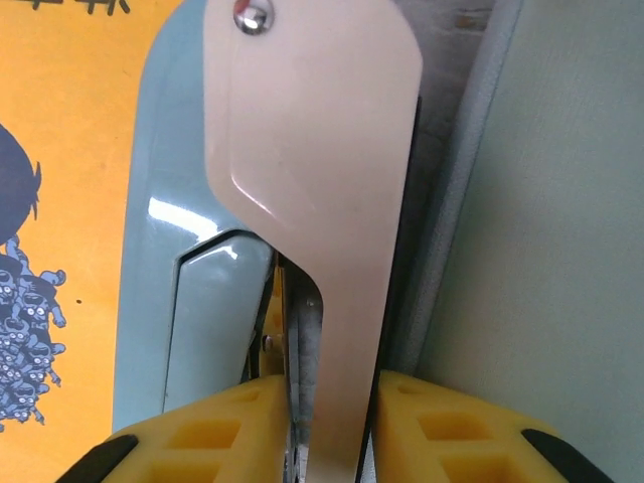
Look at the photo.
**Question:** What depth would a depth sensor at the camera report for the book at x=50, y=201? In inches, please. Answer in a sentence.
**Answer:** The camera sees the book at x=50, y=201 at a depth of 3.8 inches.

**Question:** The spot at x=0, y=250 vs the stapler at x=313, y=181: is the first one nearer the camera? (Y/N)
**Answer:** N

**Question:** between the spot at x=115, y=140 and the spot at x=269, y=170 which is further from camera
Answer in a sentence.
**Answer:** Ranking the spot at x=115, y=140 and the spot at x=269, y=170 by depth, the farther comes out as the spot at x=115, y=140.

